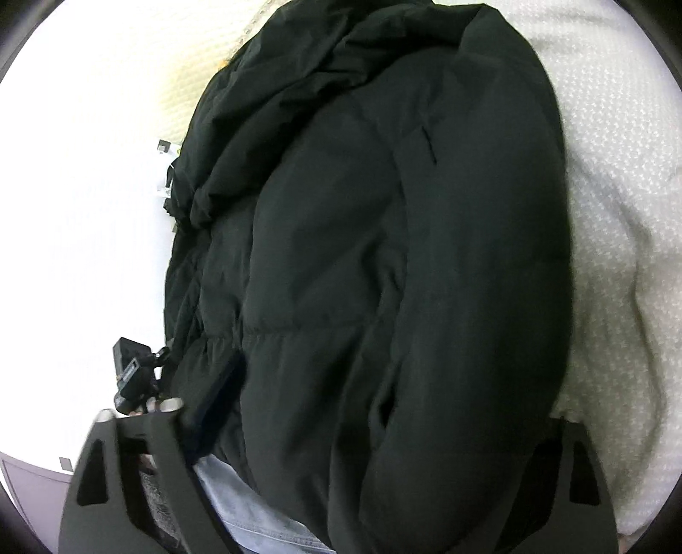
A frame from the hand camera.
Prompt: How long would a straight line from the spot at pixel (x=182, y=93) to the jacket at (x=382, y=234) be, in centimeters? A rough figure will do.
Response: 139

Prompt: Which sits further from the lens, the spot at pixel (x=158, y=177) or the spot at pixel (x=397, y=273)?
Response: spot at pixel (x=158, y=177)

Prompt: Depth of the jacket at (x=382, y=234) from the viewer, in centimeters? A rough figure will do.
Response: 15

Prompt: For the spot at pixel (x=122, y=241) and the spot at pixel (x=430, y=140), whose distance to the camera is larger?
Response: spot at pixel (x=122, y=241)

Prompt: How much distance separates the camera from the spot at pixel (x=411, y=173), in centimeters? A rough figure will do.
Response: 14

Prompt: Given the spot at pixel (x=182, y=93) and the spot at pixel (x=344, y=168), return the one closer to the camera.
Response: spot at pixel (x=344, y=168)

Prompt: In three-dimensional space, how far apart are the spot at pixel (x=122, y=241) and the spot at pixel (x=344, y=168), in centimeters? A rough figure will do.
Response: 177

